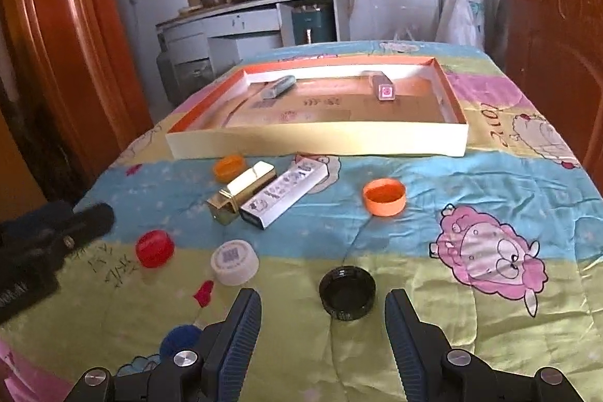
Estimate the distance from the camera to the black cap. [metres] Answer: 0.168m.
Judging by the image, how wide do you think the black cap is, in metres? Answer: Something like 0.030m.
